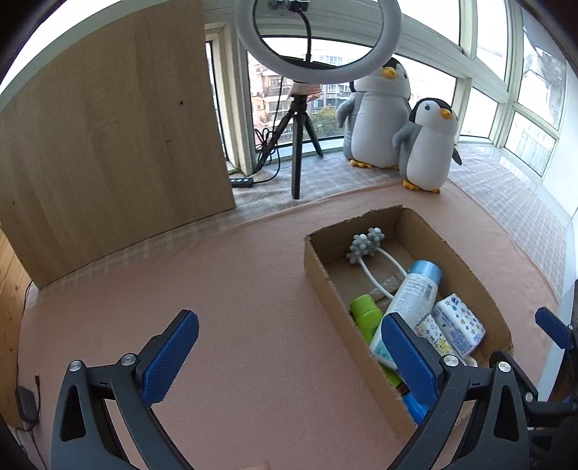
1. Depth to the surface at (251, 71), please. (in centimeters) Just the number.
35.3
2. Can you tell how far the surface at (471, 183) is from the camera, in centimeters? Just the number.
47.8
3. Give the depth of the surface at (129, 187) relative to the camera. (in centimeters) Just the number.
28.8
